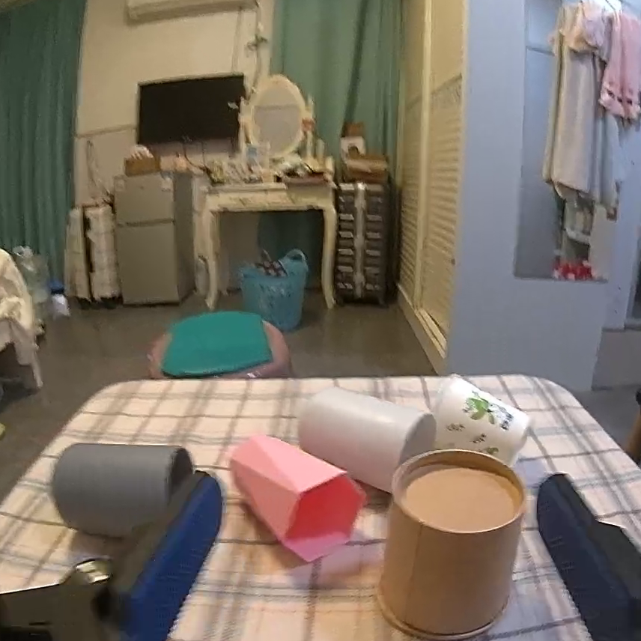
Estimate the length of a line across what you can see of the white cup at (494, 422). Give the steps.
Actual size ≈ 8.4 cm
Opposite edges: (433, 409), (529, 430)
Apparent size = √((529 - 433)² + (430 - 409)²) = 98 px
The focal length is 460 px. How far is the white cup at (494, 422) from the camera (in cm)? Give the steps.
Depth = focal length · actual size / apparent size = 460 · 8.4 / 98 = 39.4 cm
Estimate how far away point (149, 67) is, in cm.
234.8
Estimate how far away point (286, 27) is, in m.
2.346
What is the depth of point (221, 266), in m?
2.736
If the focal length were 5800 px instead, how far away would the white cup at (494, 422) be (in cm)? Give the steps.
Depth = focal length · actual size / apparent size = 5800 · 8.4 / 98 = 497.1 cm
